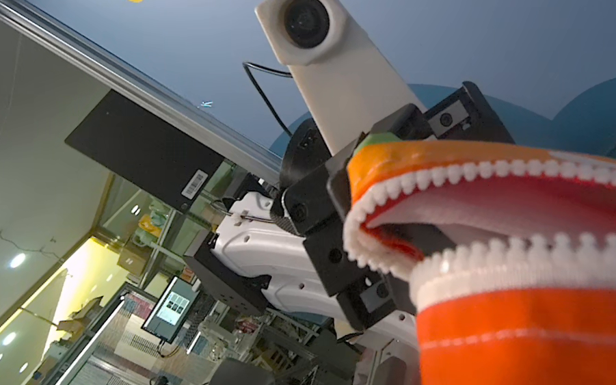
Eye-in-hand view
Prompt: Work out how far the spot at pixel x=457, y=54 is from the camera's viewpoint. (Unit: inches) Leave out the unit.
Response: 23.6

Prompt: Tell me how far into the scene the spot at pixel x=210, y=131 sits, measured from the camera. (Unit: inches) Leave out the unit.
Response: 33.2

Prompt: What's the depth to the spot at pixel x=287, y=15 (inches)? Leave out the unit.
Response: 7.7

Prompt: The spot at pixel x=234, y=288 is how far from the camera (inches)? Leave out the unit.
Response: 20.2

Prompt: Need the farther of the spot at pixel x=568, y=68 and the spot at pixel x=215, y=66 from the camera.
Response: spot at pixel x=215, y=66

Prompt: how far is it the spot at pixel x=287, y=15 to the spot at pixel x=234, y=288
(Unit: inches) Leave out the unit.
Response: 14.1

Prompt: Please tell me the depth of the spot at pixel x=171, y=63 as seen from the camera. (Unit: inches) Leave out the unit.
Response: 31.6

